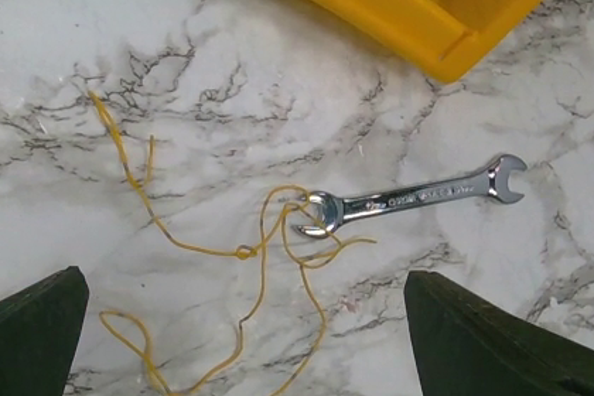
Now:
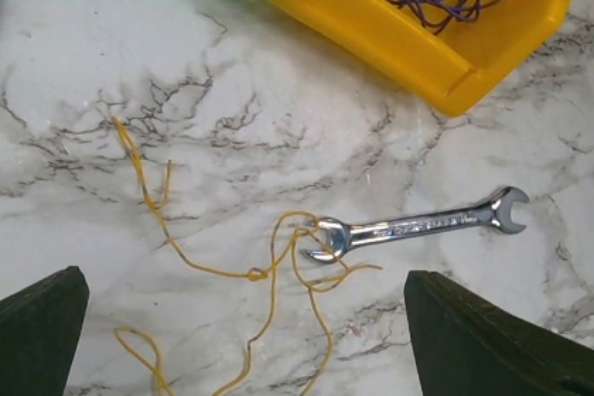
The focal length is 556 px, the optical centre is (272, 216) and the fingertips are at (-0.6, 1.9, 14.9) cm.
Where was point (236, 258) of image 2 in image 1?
[224, 236]
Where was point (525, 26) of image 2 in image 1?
out of view
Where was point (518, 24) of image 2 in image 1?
out of view
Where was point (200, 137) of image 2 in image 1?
[183, 111]
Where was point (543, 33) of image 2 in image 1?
out of view
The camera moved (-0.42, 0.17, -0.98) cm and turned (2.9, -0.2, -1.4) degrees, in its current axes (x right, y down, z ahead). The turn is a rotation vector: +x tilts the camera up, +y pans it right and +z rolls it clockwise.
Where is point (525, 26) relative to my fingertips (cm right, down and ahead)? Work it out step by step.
Same point in image 1: out of view, so can't triangulate
Depth ≈ 26.0 cm
Right of the camera ≈ 12.0 cm
Down from the camera ≈ -9.0 cm
From the fingertips = (right, down, depth) - fingertips = (12.0, -9.0, 26.0) - (-0.6, 1.9, 14.9) = (12.6, -10.9, 11.1) cm
Would the fingertips close on that exact spot? no
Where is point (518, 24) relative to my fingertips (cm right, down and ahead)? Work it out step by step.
Same point in image 1: out of view, so can't triangulate
Depth ≈ 26.4 cm
Right of the camera = (x - centre x) · depth / focal length = (518 - 272) · 26.4 / 556 = 11.7 cm
Down from the camera = (y - centre y) · depth / focal length = (24 - 216) · 26.4 / 556 = -9.1 cm
From the fingertips = (right, down, depth) - fingertips = (11.7, -9.1, 26.4) - (-0.6, 1.9, 14.9) = (12.3, -11.0, 11.5) cm
Would the fingertips close on that exact spot? no
